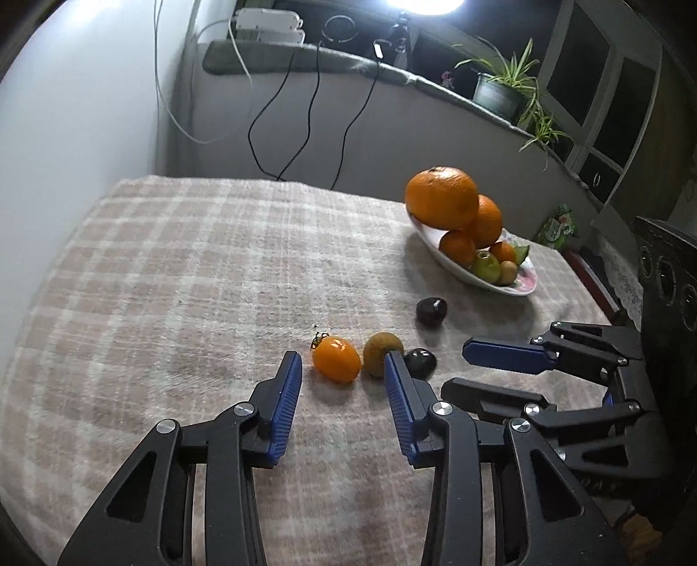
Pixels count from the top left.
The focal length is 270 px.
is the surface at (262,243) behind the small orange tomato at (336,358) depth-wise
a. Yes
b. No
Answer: a
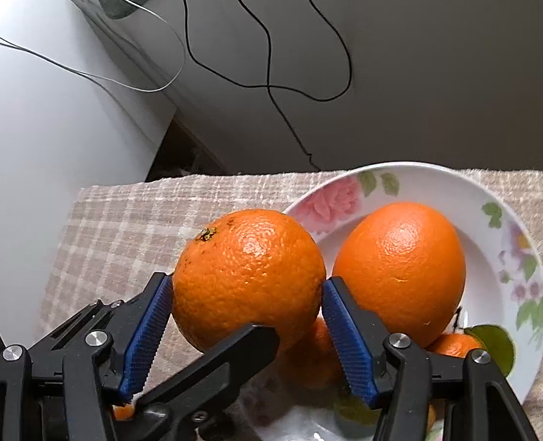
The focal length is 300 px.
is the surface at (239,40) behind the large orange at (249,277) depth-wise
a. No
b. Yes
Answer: b
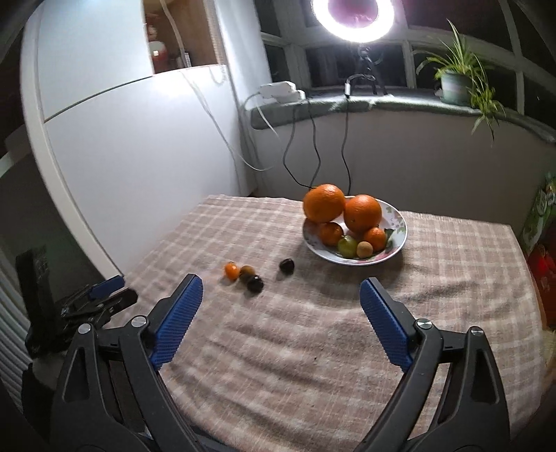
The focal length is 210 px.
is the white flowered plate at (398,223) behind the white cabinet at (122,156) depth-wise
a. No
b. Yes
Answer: a
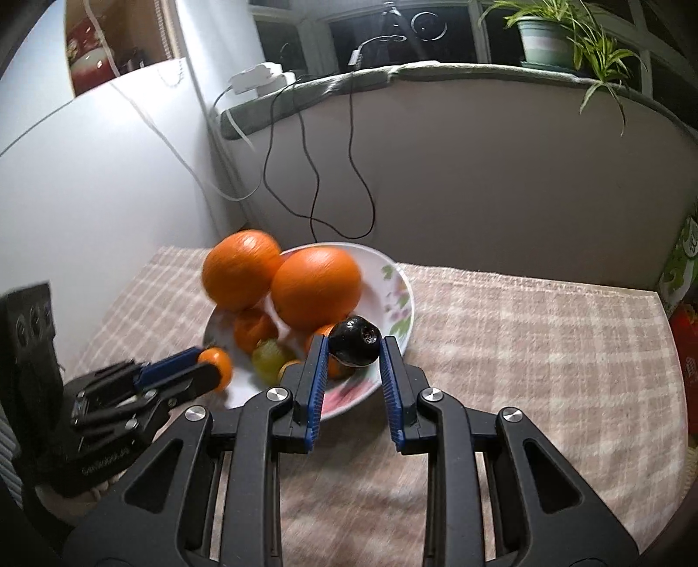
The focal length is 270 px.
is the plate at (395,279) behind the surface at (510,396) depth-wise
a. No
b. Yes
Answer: b
